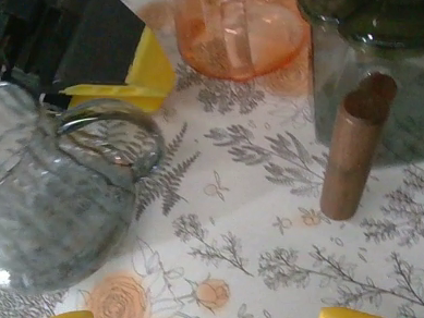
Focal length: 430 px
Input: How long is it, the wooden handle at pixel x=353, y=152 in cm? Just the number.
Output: 7.5
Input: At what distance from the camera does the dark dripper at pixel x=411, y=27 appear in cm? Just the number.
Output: 16.8
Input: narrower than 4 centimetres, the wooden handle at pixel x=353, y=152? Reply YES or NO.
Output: YES.
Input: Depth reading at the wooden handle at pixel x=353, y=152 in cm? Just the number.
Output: 17.3
